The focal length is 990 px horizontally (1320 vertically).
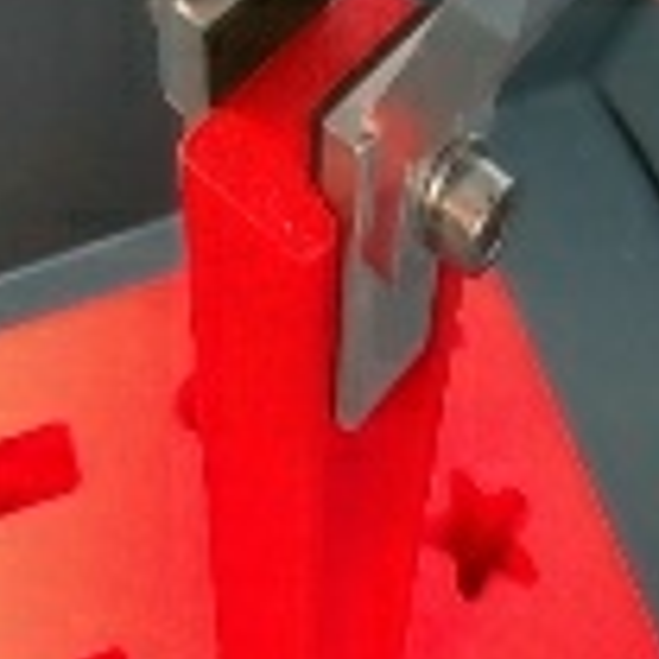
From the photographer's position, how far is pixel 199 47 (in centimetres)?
12.4

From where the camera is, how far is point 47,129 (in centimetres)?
42.4

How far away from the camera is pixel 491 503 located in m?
0.337

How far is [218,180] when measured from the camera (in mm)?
124

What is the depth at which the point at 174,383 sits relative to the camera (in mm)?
352

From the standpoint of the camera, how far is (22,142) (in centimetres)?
42.1

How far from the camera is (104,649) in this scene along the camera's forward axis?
299 mm

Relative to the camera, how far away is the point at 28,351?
35.5 centimetres

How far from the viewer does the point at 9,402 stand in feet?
1.126

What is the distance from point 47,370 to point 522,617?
17.7cm

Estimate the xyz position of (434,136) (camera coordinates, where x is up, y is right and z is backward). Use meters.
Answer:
(0.016, 0.012, -0.118)

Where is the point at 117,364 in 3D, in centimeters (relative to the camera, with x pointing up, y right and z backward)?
(-1.0, -7.7, -35.4)

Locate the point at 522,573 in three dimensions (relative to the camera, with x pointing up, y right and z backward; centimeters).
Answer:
(-6.1, 6.4, -32.9)

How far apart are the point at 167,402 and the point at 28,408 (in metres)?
0.049

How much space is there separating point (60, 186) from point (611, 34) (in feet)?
0.890
